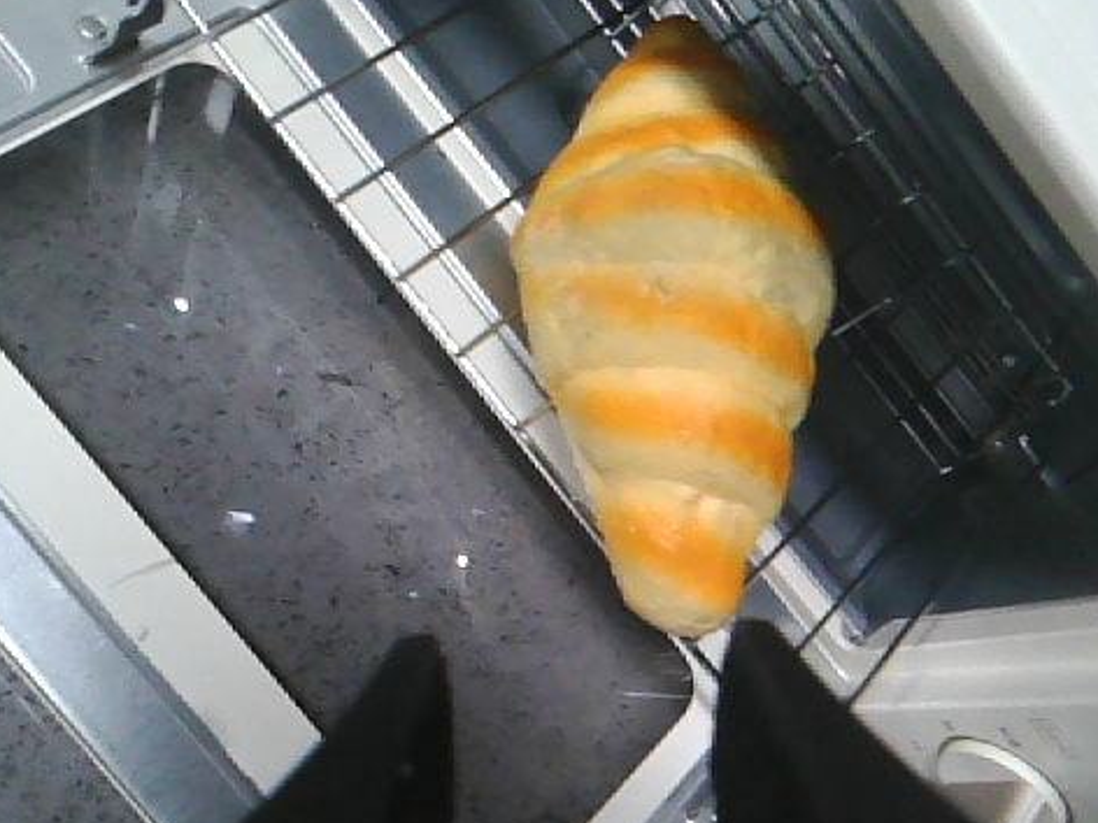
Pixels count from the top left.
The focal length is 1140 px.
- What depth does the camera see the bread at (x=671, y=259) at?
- 25.1 centimetres.
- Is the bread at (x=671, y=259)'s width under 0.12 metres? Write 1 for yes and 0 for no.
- 1
